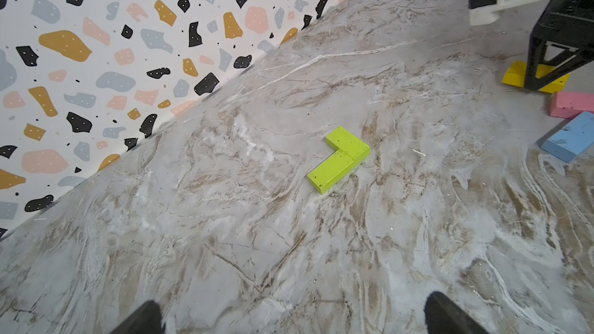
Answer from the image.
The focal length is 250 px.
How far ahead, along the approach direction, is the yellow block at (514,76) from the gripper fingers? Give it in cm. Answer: Approx. 30.2 centimetres.
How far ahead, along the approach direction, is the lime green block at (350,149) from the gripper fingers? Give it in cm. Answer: Approx. 25.9 centimetres.
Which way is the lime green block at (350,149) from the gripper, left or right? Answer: Right.
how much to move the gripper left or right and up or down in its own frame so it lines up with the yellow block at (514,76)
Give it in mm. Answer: Right by 317 millimetres and up by 35 millimetres.
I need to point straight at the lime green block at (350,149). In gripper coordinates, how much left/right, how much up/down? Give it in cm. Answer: Right by 9.1 centimetres and down by 4.9 centimetres.
